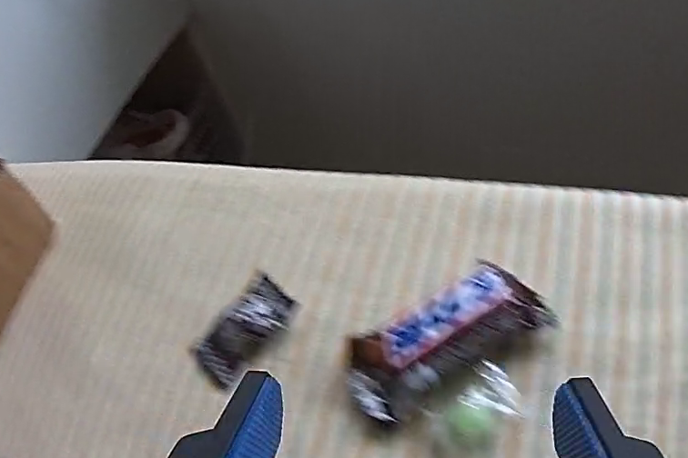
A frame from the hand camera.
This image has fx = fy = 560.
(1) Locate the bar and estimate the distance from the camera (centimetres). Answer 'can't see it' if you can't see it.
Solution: <453, 326>, 20.5 cm
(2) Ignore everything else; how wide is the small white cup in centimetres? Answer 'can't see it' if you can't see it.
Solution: can't see it
